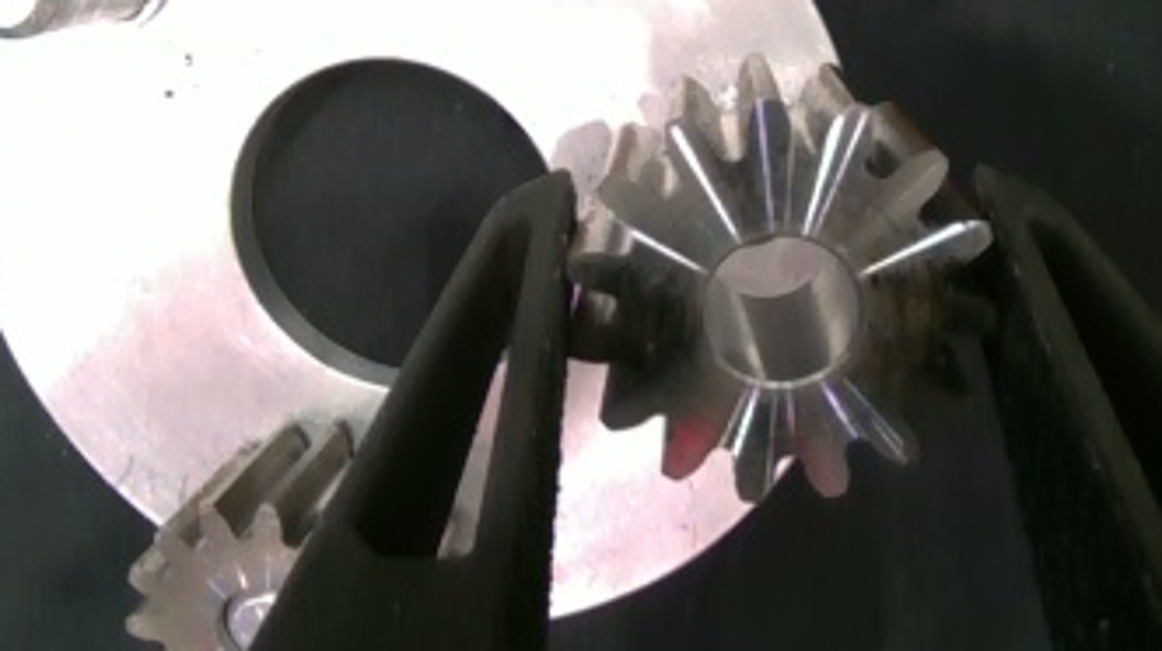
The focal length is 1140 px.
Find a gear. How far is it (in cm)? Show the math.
Pixel: (761, 260)
Endpoints: (705, 461), (839, 78)
Span in pixels = sqrt((839 - 705)**2 + (461 - 78)**2) = 406 px
Actual span ~ 4.1 cm
Distance from the camera = focal length * actual span / span in pixels = 1140 * 4.1 / 406 = 11.5 cm
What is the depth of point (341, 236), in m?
0.175
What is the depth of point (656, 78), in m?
0.158
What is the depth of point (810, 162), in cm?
10.7
